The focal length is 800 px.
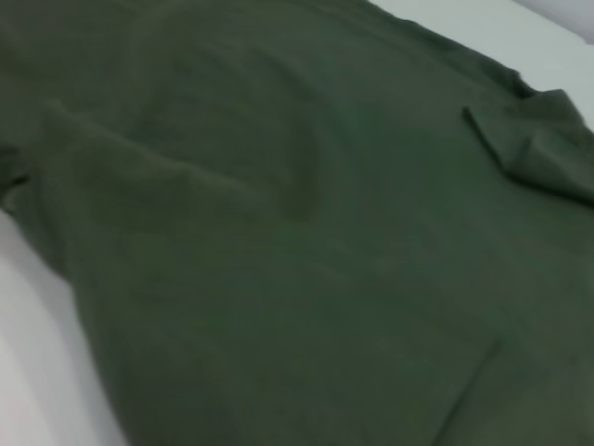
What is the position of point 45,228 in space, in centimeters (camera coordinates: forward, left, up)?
(29.3, 9.1, -0.2)

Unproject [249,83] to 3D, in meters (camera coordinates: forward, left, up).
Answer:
(0.505, 0.030, 0.087)

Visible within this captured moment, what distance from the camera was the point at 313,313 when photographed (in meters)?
0.307

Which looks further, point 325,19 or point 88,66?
point 325,19

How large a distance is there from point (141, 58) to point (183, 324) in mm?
261

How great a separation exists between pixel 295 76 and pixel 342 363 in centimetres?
29.3

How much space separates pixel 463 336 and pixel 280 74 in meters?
0.263

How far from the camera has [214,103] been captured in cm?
46.3

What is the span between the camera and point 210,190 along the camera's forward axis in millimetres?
350

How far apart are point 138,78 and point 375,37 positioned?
273 millimetres

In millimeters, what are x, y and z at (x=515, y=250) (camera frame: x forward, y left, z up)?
(415, -114, -14)

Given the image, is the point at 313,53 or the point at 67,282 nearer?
the point at 67,282

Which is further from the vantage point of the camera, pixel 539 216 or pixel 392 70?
pixel 392 70

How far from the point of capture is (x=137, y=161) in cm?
33.1

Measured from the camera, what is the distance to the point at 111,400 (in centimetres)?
24.4

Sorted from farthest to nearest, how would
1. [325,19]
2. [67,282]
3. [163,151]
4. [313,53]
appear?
1. [325,19]
2. [313,53]
3. [163,151]
4. [67,282]

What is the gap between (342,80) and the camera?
559mm

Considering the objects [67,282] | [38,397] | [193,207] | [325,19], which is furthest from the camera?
[325,19]

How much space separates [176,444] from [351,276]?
0.133m

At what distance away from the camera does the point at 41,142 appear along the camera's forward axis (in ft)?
1.042

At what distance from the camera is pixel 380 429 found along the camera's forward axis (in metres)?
0.263

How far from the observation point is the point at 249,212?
0.352m

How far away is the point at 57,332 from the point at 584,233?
31.4cm
